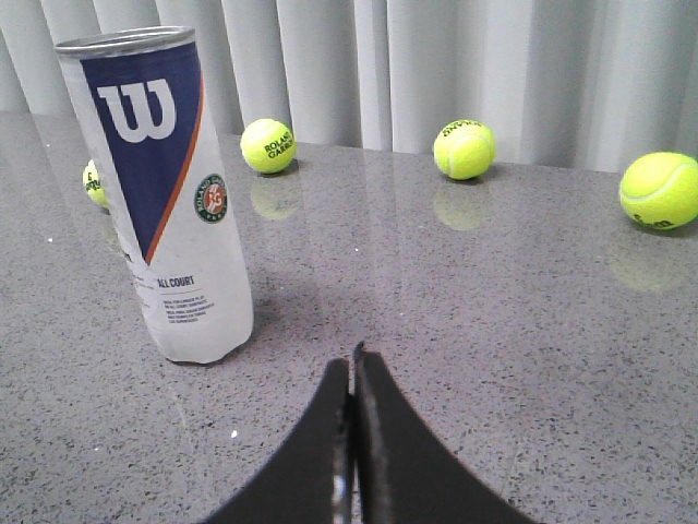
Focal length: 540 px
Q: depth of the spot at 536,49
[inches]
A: It's 23.3 inches away.
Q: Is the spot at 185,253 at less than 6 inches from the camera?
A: No.
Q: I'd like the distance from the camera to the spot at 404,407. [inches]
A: Roughly 3.5 inches from the viewpoint.
